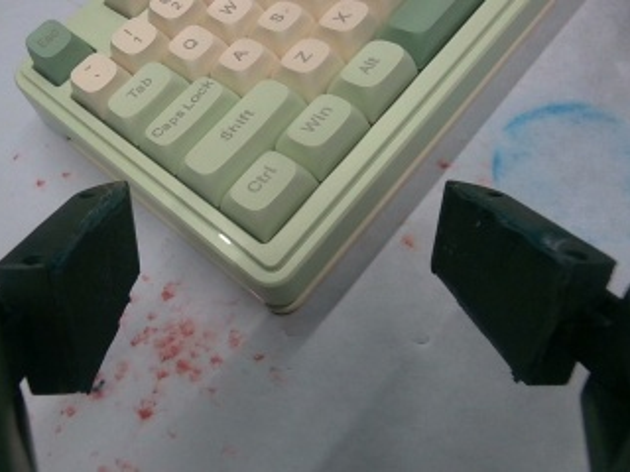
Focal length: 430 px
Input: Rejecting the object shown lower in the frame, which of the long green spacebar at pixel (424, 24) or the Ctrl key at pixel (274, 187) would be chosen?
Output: the long green spacebar
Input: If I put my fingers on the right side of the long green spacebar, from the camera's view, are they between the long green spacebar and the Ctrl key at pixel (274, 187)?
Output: no
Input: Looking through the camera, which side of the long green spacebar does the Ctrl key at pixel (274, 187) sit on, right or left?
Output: left
